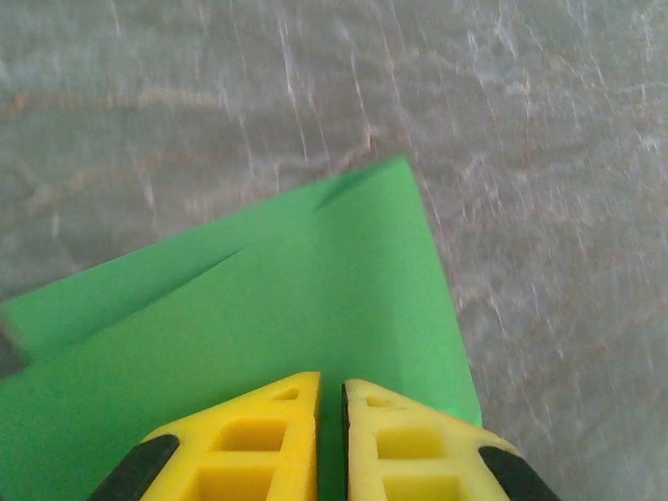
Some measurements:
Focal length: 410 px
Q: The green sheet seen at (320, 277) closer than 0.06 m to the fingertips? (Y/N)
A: Y
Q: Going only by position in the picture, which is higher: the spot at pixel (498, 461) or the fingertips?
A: the fingertips
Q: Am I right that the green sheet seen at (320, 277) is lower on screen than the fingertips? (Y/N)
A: N
